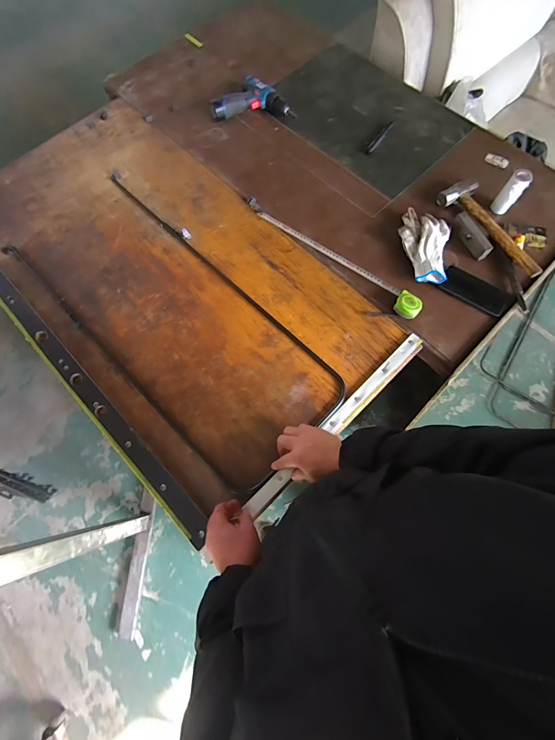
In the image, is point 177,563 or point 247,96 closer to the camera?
point 247,96

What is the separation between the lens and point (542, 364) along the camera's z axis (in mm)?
1531

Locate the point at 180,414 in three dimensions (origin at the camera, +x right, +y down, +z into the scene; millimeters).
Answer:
(-212, 97, 724)

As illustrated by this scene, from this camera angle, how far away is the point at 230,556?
1.695 feet

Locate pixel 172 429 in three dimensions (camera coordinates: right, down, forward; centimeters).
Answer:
(-22.4, 12.7, 71.4)

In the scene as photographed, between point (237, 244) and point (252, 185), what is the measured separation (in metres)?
0.197

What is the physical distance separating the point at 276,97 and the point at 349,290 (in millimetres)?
662

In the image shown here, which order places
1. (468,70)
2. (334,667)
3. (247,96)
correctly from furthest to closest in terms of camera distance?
(468,70) > (247,96) > (334,667)

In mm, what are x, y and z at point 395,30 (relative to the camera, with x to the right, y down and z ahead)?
(391, -1127, 1106)

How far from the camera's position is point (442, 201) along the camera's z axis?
0.888m

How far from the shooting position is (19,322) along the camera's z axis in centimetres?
79.7

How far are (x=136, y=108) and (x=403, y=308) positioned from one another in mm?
1014

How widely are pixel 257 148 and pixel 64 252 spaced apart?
23.88 inches

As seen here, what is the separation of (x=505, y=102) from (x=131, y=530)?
236.3cm

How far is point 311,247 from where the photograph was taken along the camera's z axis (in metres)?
0.852

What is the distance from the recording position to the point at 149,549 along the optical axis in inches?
50.36

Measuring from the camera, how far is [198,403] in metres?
0.732

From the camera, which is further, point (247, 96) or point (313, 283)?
point (247, 96)

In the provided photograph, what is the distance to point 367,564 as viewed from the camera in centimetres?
26.0

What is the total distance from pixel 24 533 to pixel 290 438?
1.367m

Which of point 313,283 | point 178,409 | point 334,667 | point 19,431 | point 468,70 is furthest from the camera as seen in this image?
point 19,431

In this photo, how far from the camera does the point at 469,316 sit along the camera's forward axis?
2.523ft

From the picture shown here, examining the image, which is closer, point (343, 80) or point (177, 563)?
point (343, 80)
